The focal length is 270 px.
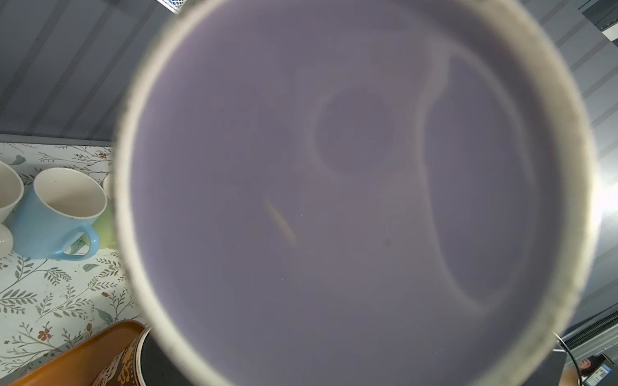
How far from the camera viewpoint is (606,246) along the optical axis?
61.8cm

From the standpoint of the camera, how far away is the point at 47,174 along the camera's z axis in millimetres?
348

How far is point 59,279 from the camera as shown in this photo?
1.247 feet

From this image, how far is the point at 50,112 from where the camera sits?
49.0 centimetres

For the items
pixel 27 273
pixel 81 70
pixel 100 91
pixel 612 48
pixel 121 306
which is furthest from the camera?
pixel 612 48

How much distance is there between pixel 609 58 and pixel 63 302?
106.2 cm

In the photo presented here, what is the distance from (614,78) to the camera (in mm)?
580

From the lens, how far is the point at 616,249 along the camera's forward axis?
614 millimetres

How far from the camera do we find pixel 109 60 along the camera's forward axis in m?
0.490

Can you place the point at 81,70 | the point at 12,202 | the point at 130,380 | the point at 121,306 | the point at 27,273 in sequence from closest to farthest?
the point at 130,380
the point at 12,202
the point at 27,273
the point at 121,306
the point at 81,70

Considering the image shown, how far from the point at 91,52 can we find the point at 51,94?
103mm

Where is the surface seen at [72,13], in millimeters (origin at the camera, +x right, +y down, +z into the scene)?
(-358, -254, 394)

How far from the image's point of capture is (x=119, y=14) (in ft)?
1.449

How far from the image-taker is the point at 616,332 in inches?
24.29

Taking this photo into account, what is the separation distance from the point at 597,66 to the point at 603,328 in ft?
1.733

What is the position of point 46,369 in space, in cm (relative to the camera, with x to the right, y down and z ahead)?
(-30.0, 18.8, 31.1)

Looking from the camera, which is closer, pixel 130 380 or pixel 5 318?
pixel 130 380

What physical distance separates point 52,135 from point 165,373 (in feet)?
1.695

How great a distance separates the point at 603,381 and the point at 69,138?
134.8 centimetres

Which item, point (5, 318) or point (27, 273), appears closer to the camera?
point (5, 318)

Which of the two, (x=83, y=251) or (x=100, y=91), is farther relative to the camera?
(x=100, y=91)

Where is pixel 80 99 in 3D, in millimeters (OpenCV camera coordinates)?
(-444, -171, 512)

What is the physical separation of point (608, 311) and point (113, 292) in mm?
997
